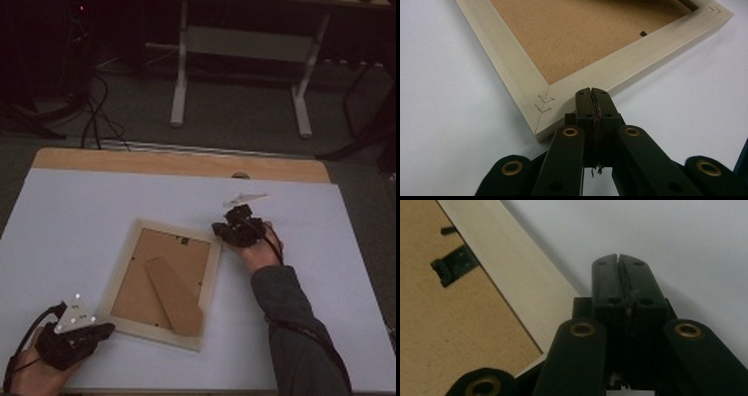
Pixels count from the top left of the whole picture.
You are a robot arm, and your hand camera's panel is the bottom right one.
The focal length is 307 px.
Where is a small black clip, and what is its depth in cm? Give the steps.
Location: (455, 267)
Edge pixels: (438, 275), (471, 253)
Span in pixels = √((471 - 438)² + (275 - 253)²) = 40 px
Real span ≈ 1.9 cm
Depth = focal length × real span / span in pixels = 307 × 1.9 / 40 = 14.6 cm
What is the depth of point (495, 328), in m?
0.118
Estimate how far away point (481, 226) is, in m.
0.156
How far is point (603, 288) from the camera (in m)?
0.087
